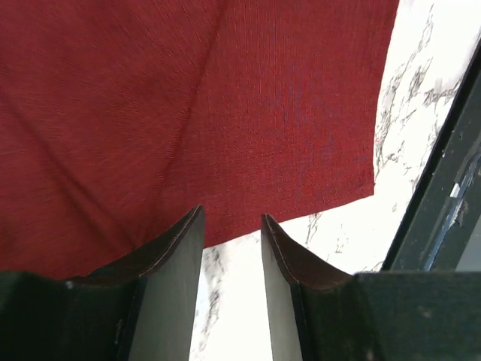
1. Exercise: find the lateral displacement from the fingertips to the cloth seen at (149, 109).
4.1 centimeters to the left
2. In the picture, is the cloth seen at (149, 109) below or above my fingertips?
above
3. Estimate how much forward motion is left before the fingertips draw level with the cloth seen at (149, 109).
4.4 centimeters
